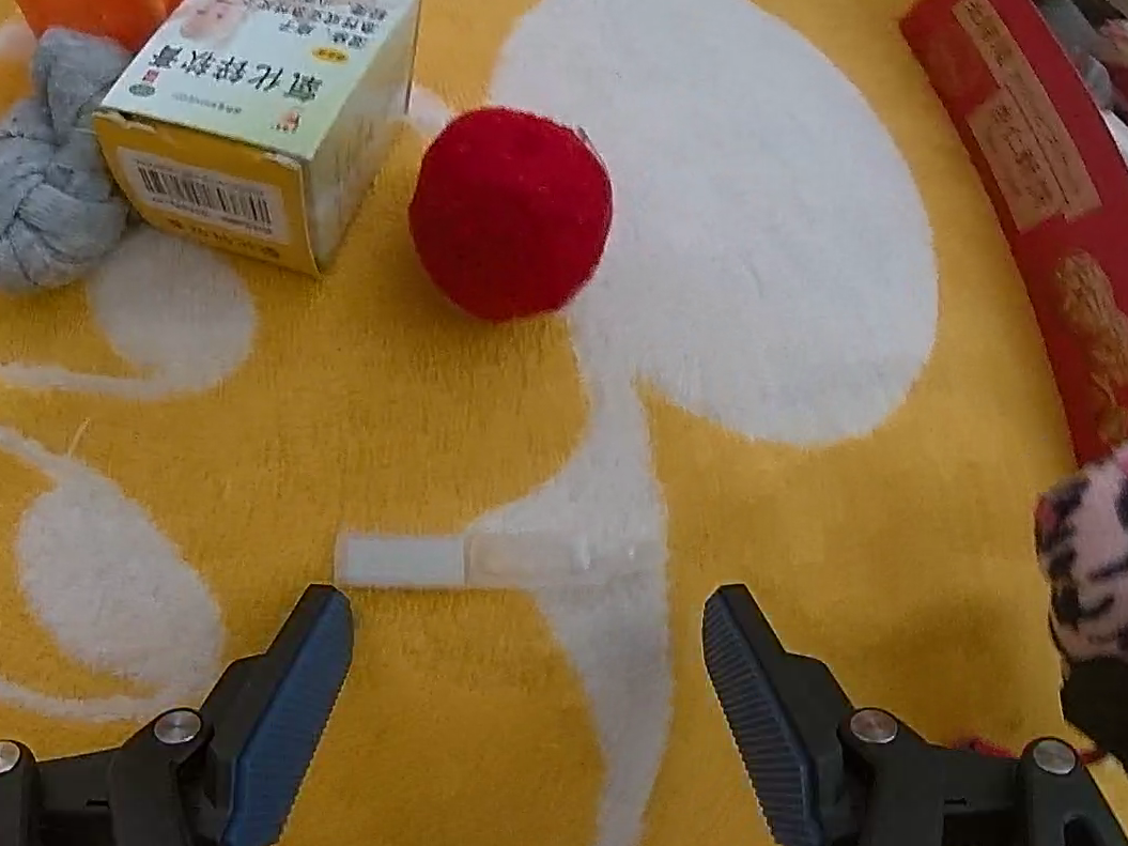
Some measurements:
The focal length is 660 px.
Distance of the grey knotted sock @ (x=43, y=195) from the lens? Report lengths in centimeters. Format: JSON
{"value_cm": 9.7}
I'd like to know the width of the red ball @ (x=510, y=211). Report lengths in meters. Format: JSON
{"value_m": 0.037}
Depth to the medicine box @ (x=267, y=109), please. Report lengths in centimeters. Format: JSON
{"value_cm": 9.2}
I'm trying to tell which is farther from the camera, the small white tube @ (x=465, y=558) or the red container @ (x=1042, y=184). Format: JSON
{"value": "red container"}
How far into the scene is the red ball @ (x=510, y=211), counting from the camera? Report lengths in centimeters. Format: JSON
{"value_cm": 11.0}
